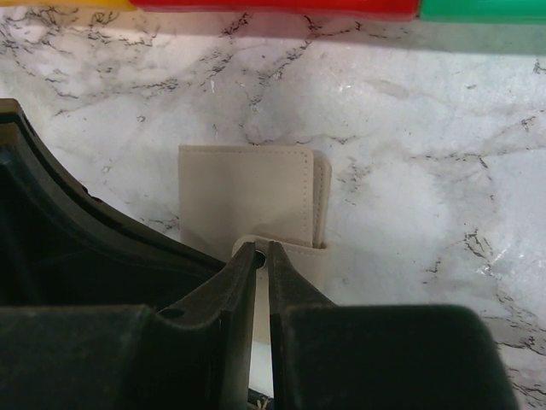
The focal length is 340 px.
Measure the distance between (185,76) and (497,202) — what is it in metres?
0.163

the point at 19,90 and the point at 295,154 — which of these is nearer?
the point at 295,154

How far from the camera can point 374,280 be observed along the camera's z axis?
0.165 m

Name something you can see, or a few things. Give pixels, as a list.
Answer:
- snap strap (294, 254)

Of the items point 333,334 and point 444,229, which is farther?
point 444,229

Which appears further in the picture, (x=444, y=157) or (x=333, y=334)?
(x=444, y=157)

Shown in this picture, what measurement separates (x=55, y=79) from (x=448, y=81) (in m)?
0.227

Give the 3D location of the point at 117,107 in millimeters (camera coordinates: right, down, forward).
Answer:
(-95, -60, 200)

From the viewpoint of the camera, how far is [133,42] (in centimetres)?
18.7

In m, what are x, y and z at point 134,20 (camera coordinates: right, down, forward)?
(-0.078, -0.104, 0.184)

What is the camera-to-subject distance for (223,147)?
166 millimetres

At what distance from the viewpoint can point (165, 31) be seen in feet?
0.586

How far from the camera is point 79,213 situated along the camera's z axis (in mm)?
104

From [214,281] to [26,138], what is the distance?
72 millimetres

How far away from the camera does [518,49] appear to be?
0.419ft

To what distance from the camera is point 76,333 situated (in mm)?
32

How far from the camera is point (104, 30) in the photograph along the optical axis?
192 millimetres

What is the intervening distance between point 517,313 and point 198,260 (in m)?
0.144
